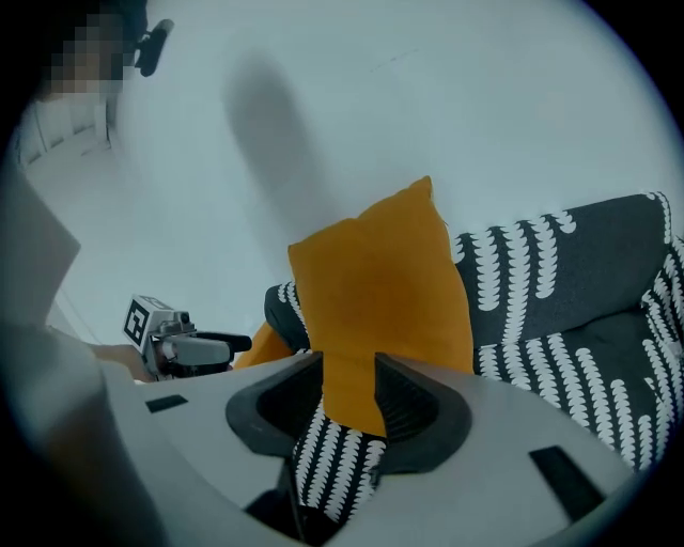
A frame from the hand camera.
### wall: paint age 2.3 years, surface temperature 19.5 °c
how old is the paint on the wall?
the paint on the wall is 2.3 years old.

### How much distance separates the camera from the spot at pixel <437, 169>, in centimeters?
24.5 cm.

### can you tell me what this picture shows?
a fisheye view from a gripper reaching toward a mustard-orange pillow on a dark sofa with a white leafy pattern, with another gripper off to the left.

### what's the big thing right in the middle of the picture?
it's a mustard-orange pillow.

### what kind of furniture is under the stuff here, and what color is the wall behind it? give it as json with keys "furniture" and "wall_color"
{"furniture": "sofa", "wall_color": "white"}

### Tell me how far into the scene the pillow at <384, 287> sits, measured from the camera. Report lengths in centimeters.
26.0 cm.

### Tell me if the spot at pixel <327, 350> is farther away than the spot at pixel <372, 280>. Answer yes or no.
Yes.

